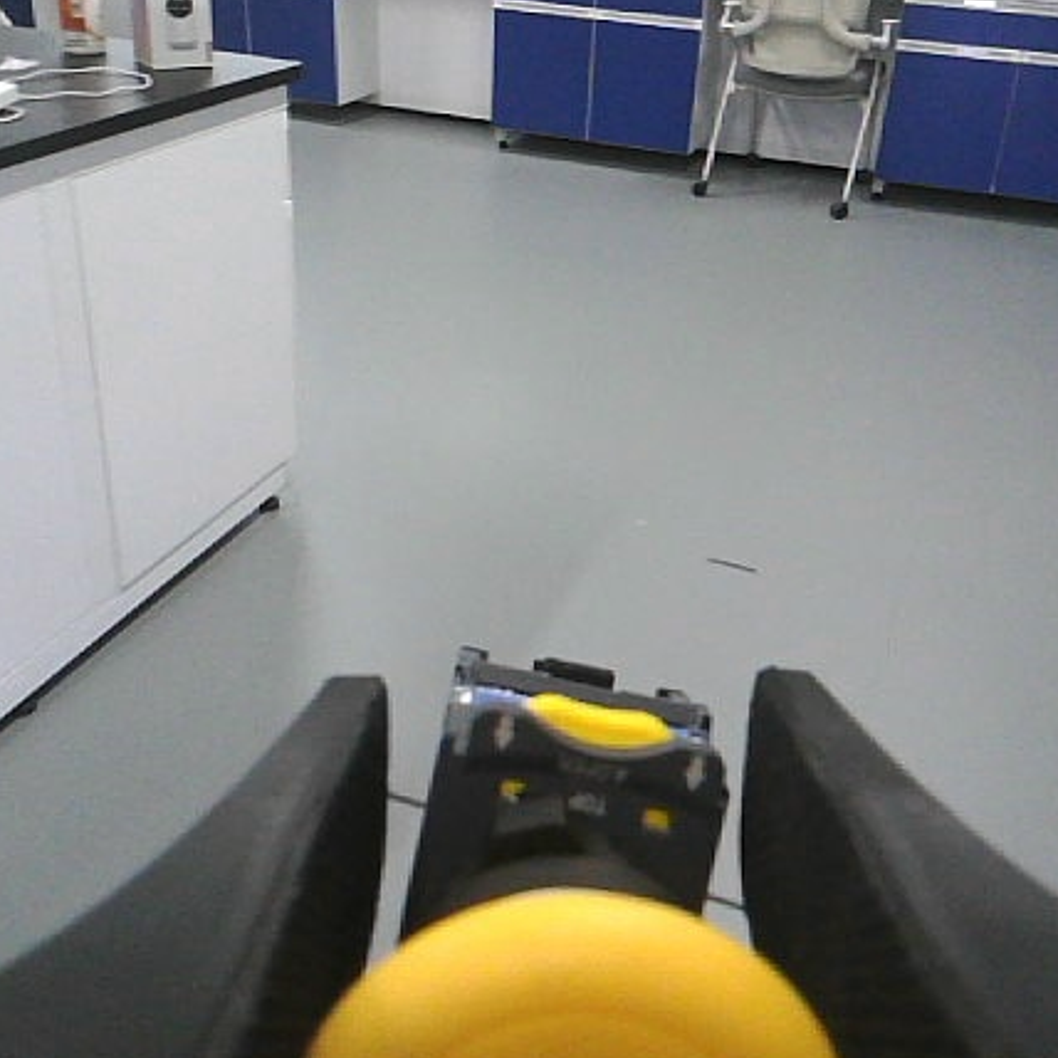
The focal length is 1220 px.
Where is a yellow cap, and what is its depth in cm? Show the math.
Position in the image: (587, 992)
Opposite edges: (352, 991), (792, 991)
Span in the image = 792 − 352 = 440 px
Real span ≈ 2.5 cm
Distance from the camera = focal length × real span / span in the image = 1220 × 2.5 / 440 = 6.9 cm
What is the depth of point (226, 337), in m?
1.922
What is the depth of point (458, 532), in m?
2.153
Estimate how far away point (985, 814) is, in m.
1.599
